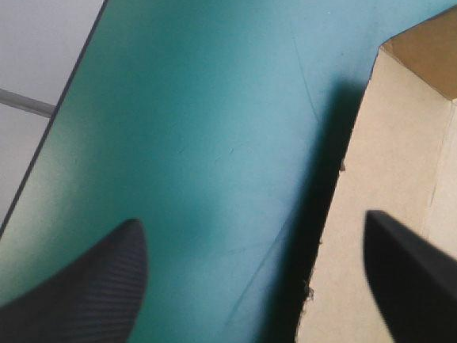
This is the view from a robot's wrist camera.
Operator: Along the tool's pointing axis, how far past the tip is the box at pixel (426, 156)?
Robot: 18.8 cm.
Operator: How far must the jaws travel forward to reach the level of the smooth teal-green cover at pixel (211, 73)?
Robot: 18.3 cm.
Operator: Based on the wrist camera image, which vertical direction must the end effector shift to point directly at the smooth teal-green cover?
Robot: Up.
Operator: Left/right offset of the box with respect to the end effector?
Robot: Right by 14.1 cm.
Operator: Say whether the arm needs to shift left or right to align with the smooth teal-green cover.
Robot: Left.
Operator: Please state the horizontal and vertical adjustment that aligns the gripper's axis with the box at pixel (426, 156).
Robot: Right by 14.1 cm / down by 5.2 cm.
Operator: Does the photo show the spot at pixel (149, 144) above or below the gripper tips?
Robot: Above.
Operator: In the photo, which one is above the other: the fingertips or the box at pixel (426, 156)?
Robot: The box at pixel (426, 156).
